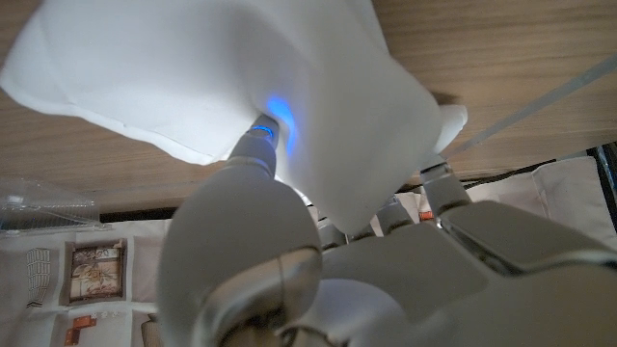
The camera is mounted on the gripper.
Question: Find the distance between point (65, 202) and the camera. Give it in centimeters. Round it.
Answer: 30 cm

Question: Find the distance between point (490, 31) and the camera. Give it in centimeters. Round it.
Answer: 10 cm

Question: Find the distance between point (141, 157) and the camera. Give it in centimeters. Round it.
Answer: 21 cm

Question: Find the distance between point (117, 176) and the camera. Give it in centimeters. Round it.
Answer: 26 cm

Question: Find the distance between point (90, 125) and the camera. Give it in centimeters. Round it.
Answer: 14 cm

